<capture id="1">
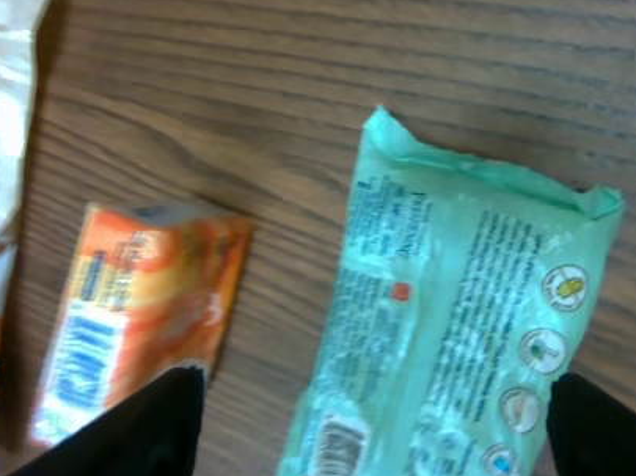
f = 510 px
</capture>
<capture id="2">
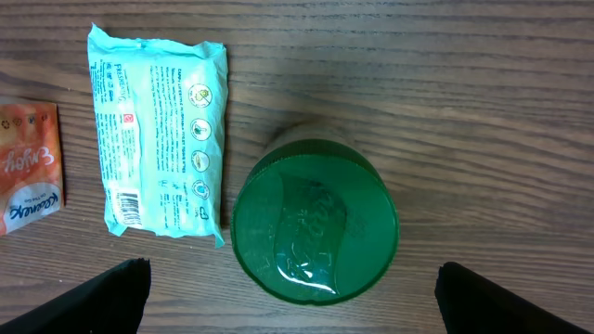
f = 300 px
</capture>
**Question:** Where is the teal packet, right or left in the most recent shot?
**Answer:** Left.

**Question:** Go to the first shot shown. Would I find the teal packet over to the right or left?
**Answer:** Right.

